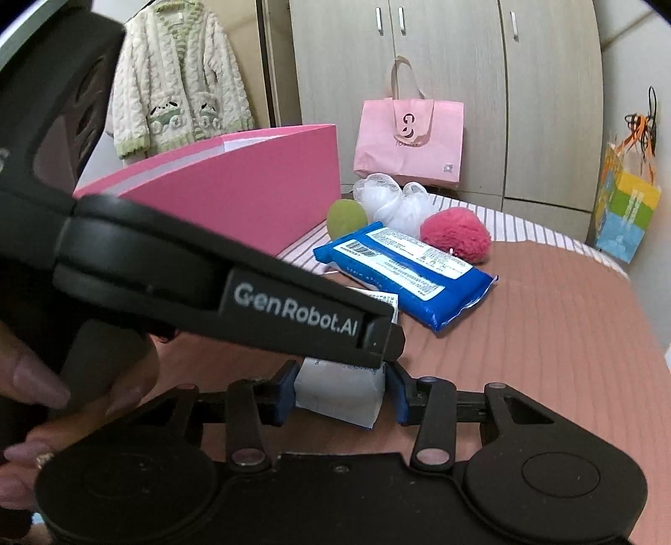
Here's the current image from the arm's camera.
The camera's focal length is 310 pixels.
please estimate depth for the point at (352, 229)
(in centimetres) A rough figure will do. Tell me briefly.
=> Its depth is about 28 cm.
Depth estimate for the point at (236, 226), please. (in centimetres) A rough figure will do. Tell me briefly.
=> 24 cm or so.
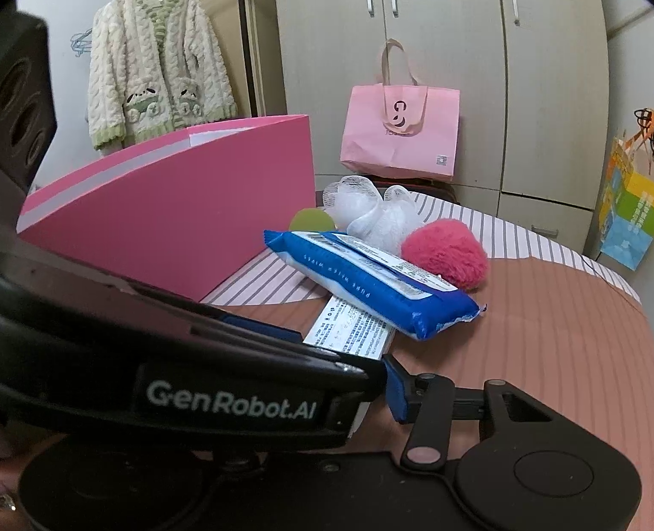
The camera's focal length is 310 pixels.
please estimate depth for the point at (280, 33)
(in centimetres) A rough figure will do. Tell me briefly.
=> Its depth is about 85 cm.
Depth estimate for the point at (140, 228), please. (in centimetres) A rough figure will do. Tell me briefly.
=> 17 cm or so.
